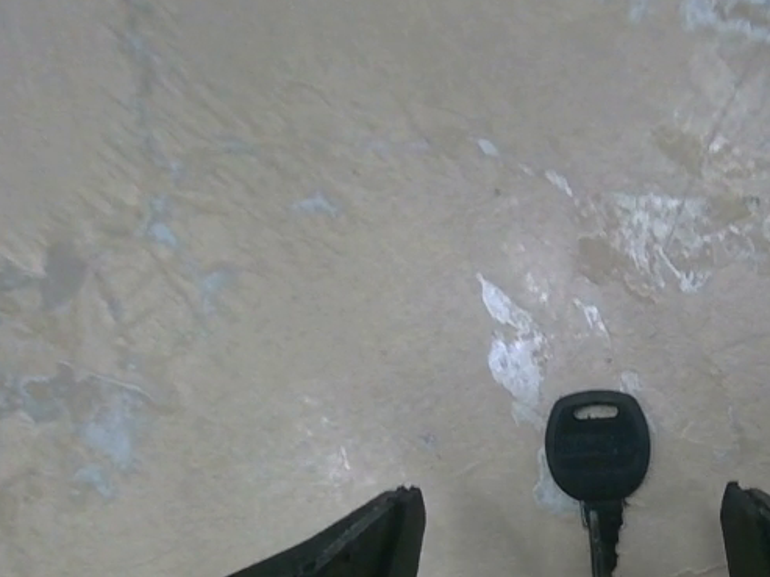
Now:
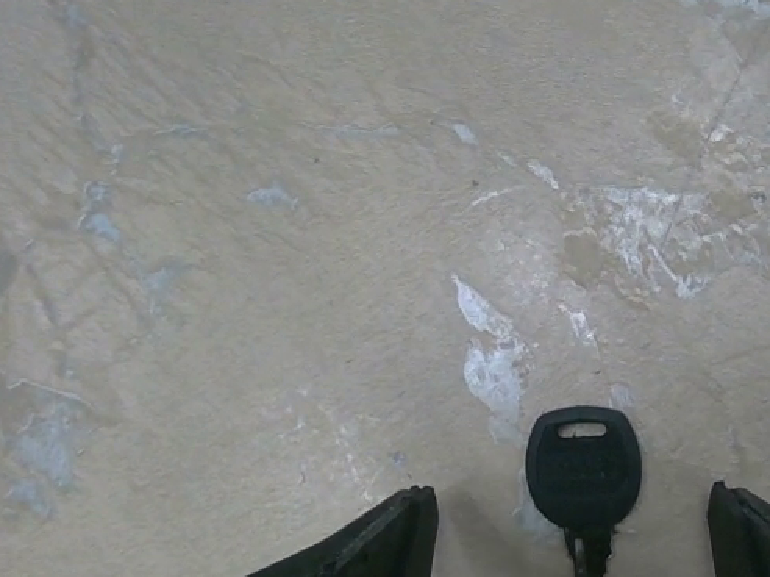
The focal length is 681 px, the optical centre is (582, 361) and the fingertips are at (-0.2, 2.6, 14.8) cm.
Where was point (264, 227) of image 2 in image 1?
[308, 233]
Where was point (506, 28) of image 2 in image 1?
[525, 53]
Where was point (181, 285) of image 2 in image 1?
[232, 286]
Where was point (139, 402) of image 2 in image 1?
[194, 392]
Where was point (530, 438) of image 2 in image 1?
[548, 420]
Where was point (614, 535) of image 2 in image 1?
[625, 507]
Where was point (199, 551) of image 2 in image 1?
[248, 526]
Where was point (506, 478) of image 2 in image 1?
[527, 457]
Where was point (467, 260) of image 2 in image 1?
[491, 260]
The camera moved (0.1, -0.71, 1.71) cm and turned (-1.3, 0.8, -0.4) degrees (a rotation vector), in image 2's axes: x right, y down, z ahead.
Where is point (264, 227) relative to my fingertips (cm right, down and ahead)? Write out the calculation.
Same point in image 1: (308, 233)
Lens distortion: small
Corrected for the turn = (308, 233) rotated by (1.3, -0.8, 0.4) degrees = (297, 214)
Parallax in x = 297 - 264 = 33 px
Pixels from centre = 297 - 582 = -285 px
Depth = (focal length * move right - pixels from centre * move ahead) / parallax = (681 * 0.1 - (-285) * 1.71) / 33 = (68.1 - (-487.35)) / 33 = 555.45 / 33 = 16.8 cm
Right of the camera = (x - centre x) * depth / focal length = (264 - 582) * 16.8 / 681 = -7.8 cm
Down from the camera = (y - centre y) * depth / focal length = (227 - 361) * 16.8 / 681 = -3.3 cm
From the fingertips = (right, down, depth) - fingertips = (-7.8, -3.3, 16.8) - (-0.2, 2.6, 14.8) = (-7.6, -5.9, 2.0) cm
Is that point where the fingertips would close? no
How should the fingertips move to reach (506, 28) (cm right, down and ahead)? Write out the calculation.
Same point in image 1: (525, 53)
Lens distortion: small
Corrected for the turn = (525, 53) rotated by (1.3, -0.8, 0.4) degrees = (517, 33)
Parallax in x = 517 - 506 = 11 px
Pixels from centre = 517 - 582 = -65 px
Depth = (focal length * move right - pixels from centre * move ahead) / parallax = (681 * 0.1 - (-65) * 1.71) / 11 = (68.1 - (-111.15)) / 11 = 179.25 / 11 = 16.3 cm
Right of the camera = (x - centre x) * depth / focal length = (506 - 582) * 16.3 / 681 = -1.8 cm
Down from the camera = (y - centre y) * depth / focal length = (28 - 361) * 16.3 / 681 = -8.0 cm
From the fingertips = (right, down, depth) - fingertips = (-1.8, -8.0, 16.3) - (-0.2, 2.6, 14.8) = (-1.6, -10.6, 1.5) cm
Is that point where the fingertips would close? no
